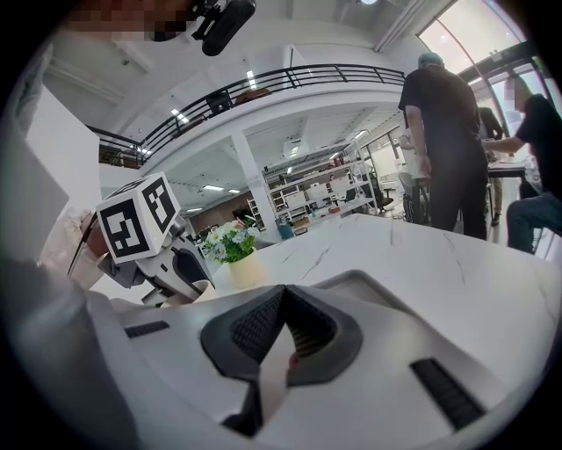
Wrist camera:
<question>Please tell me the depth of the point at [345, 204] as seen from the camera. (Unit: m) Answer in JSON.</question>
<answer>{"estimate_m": 2.8}</answer>
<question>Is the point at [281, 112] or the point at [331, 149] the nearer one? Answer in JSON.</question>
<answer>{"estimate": "point at [281, 112]"}</answer>
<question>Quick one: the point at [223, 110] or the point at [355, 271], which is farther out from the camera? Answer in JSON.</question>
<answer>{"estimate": "point at [223, 110]"}</answer>
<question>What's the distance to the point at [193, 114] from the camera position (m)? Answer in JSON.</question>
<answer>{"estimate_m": 2.1}</answer>
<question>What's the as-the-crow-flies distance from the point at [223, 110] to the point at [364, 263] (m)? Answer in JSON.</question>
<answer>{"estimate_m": 3.4}</answer>
